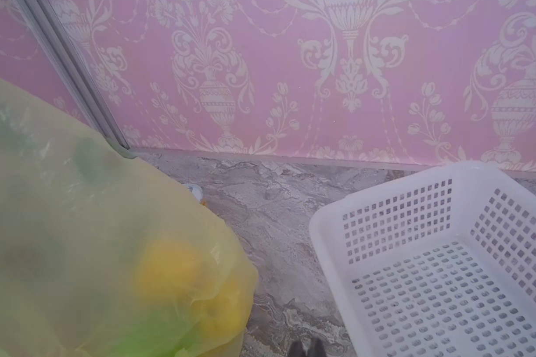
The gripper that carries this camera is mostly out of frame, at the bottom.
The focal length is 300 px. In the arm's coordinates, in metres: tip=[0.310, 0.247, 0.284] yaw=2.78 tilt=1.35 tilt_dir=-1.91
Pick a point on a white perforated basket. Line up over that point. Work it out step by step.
White perforated basket: at (525, 350)
Going straight down, the gripper lands: below the picture
Offset right in the picture ≈ 0.216 m
Offset up in the picture ≈ 0.101 m
Picture right, in the arm's axes = (cos(yaw), sin(yaw)) = (cos(2.78), sin(2.78)) = (-0.935, 0.354)
Picture up, in the arm's axes = (-sin(yaw), cos(yaw)) = (-0.354, -0.935)
Move = offset right × picture right + offset up × picture up = 0.216 × (-0.935, 0.354) + 0.101 × (-0.354, -0.935) = (-0.238, -0.018) m
Target = tip + move = (0.310, 0.247) + (-0.238, -0.018) = (0.072, 0.229) m
Length of the move = √((-0.238)² + (-0.018)²) = 0.239 m
Already lined up (within 0.02 m)? 0.239 ≥ 0.02, so no
